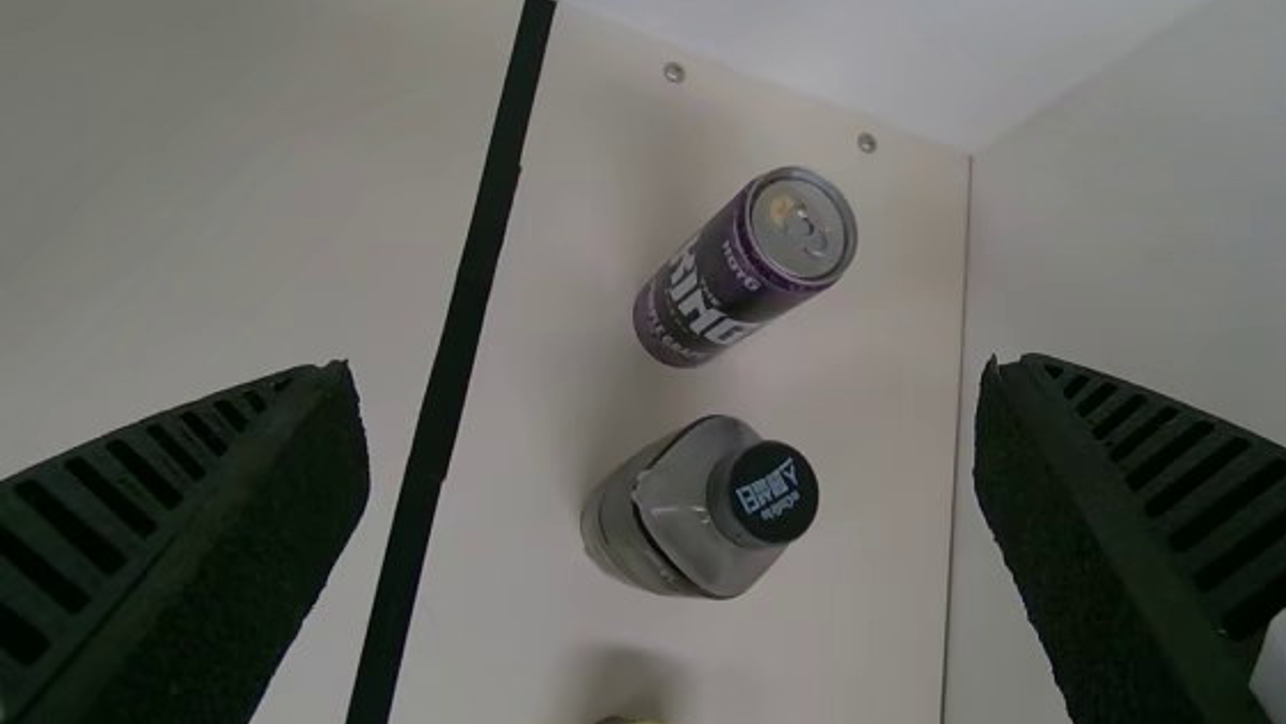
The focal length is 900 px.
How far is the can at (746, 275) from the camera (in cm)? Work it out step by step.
Real size ≈ 5.3 cm
Edge pixels: (711, 218), (772, 318)
Size in pixels = √((772 − 711)² + (318 − 218)²) = 117 px
Distance from the camera = focal length × real size / size in pixels = 900 × 5.3 / 117 = 40.8 cm
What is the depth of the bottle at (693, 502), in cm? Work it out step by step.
Real size ≈ 7.2 cm
Edge pixels: (643, 452), (763, 572)
Size in pixels = √((763 − 643)² + (572 − 452)²) = 170 px
Distance from the camera = focal length × real size / size in pixels = 900 × 7.2 / 170 = 38.1 cm
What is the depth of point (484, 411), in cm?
46.1
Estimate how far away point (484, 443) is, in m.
0.457
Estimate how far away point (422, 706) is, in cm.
41.5
